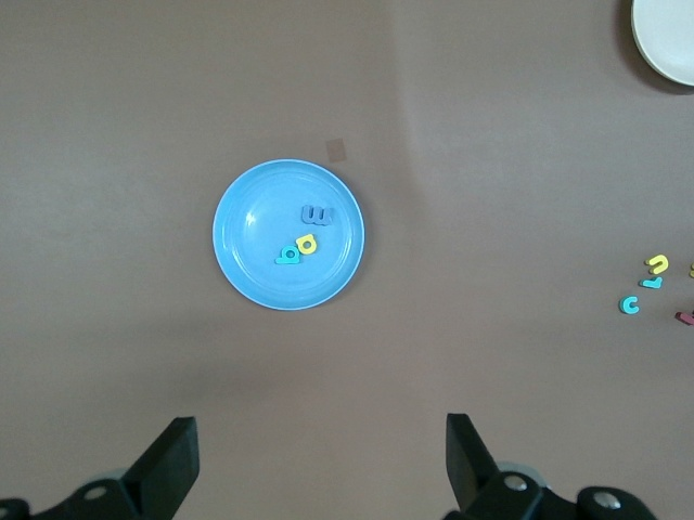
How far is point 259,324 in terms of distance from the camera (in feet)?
1.919

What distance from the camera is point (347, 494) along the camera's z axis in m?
0.611

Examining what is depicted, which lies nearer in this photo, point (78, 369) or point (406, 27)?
point (406, 27)

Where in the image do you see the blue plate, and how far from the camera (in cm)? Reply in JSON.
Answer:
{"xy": [249, 276], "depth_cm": 57.0}

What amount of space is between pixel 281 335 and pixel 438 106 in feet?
1.239

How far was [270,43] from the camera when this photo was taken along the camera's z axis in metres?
0.549

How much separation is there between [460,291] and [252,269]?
288mm

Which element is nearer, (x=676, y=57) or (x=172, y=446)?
(x=172, y=446)

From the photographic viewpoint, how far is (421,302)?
0.585 meters

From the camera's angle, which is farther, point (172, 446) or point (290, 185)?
point (290, 185)

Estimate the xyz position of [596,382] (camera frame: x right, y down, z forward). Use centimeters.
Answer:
(35.4, 17.0, 59.9)

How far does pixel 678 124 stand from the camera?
1.856ft

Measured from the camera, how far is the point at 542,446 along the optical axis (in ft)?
1.993

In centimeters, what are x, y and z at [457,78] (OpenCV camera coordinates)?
(14.2, -24.8, 55.6)

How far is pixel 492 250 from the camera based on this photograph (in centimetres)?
57.9

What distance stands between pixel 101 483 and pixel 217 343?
1.638 ft

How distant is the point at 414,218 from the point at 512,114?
19.1cm

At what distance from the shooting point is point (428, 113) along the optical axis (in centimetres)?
56.0
